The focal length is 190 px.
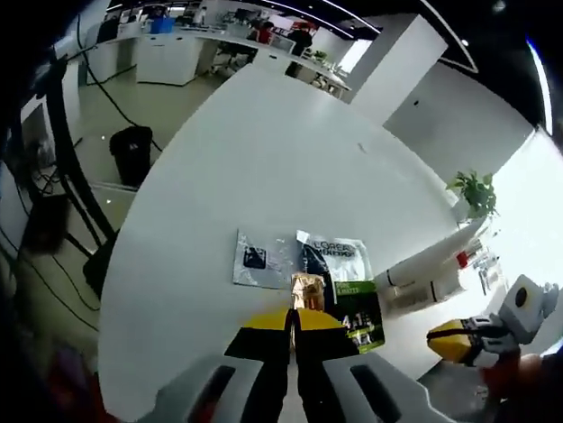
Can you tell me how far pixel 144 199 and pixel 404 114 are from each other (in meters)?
3.79

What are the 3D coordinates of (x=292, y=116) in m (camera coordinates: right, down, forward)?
(0.026, -0.245, 0.449)

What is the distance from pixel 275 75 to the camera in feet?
2.31

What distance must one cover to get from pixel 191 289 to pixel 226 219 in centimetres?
8.7

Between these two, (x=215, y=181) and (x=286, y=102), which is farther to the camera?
(x=286, y=102)

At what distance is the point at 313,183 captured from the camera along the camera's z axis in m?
0.31

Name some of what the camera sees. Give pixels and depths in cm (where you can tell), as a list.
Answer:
- broad white counter [262, 154]: 30.1 cm
- leafy green potted plant [476, 193]
- black bin [131, 153]: 79.3 cm

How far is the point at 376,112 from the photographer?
225.4cm

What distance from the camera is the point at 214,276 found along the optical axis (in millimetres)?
165

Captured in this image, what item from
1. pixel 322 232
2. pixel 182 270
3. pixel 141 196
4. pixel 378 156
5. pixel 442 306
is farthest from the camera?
pixel 378 156

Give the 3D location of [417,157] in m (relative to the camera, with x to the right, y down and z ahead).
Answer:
(0.952, -0.397, 1.055)

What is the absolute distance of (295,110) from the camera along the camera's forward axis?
0.48 meters

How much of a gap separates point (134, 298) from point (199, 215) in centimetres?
11.4

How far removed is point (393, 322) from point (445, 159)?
9.308ft

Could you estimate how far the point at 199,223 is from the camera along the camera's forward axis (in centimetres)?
19.0

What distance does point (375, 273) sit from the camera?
9.69 inches

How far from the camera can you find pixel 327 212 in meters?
0.28
